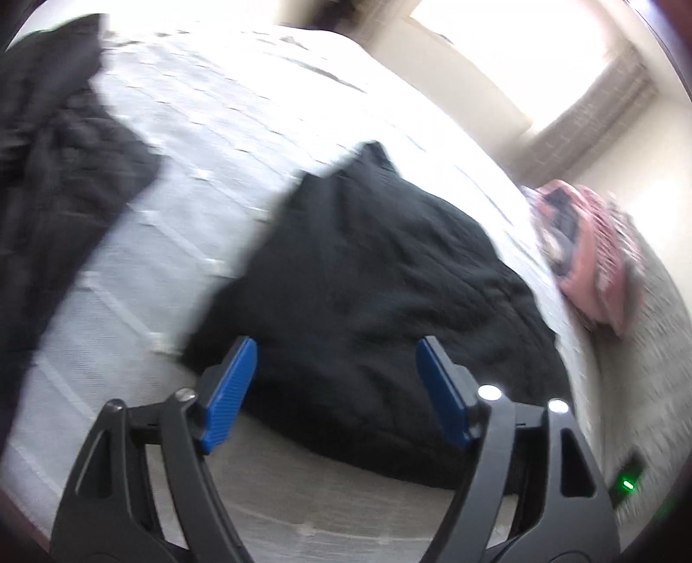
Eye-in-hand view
### From where this photo was taken, how far away is the surface at (x=425, y=281)?
Approximately 22.6cm.

### Pick the nearer of the surface at (x=468, y=132) and the surface at (x=200, y=279).
The surface at (x=200, y=279).

### which is nearer, the surface at (x=239, y=464) or the surface at (x=413, y=50)
The surface at (x=239, y=464).

### In this picture, how far from the camera is the surface at (x=519, y=156)?
Approximately 163.8cm.

